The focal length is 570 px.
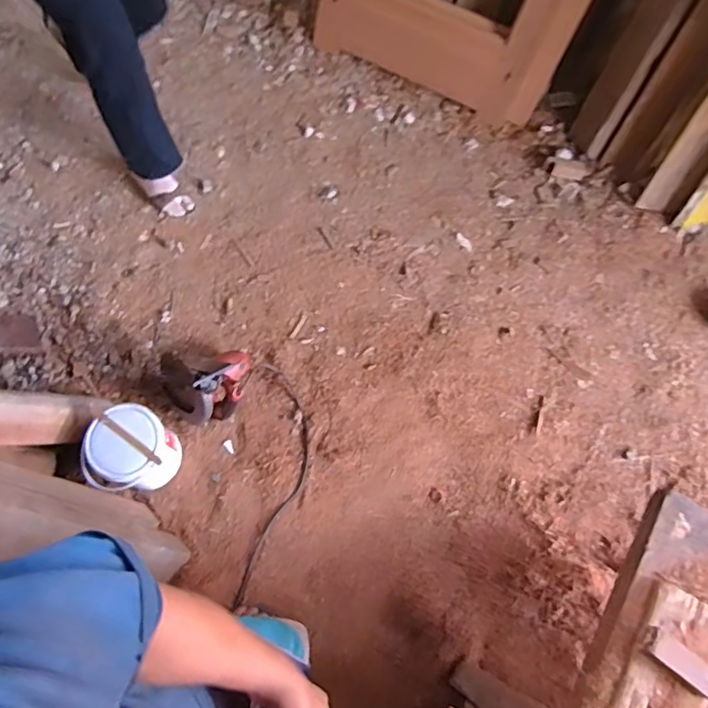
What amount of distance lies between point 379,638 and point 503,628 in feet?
0.93

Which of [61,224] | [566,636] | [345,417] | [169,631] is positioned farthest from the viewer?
[61,224]

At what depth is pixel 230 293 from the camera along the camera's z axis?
5.446 feet

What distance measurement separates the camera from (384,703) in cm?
125.4

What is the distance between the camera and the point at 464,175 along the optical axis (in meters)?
1.89

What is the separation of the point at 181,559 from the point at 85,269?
89.2cm

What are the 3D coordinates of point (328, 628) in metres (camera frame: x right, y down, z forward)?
(-0.065, 0.672, 1.343)

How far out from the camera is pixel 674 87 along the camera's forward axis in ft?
5.64

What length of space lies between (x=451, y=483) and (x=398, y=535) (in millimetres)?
204

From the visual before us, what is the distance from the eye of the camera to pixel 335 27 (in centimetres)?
197.9

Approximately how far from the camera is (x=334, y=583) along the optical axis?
1.38 meters

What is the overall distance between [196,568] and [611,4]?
1.92 m

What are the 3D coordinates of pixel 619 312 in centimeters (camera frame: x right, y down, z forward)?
(74.6, -10.8, 174.2)

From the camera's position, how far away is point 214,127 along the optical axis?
1.91m

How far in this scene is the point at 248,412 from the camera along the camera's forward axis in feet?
4.97

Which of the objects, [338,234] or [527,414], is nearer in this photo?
[527,414]

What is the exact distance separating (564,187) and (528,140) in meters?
0.20

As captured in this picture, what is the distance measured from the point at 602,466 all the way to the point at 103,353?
1379 millimetres

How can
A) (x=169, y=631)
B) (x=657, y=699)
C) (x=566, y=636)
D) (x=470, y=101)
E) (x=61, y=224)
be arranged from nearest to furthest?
(x=169, y=631), (x=657, y=699), (x=566, y=636), (x=61, y=224), (x=470, y=101)

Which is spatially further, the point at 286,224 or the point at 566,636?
the point at 286,224

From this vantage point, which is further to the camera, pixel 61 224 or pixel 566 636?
pixel 61 224

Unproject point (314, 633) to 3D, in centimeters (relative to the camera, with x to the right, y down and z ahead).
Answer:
(-10.0, 68.3, 133.7)

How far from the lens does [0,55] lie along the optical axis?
1.93 m
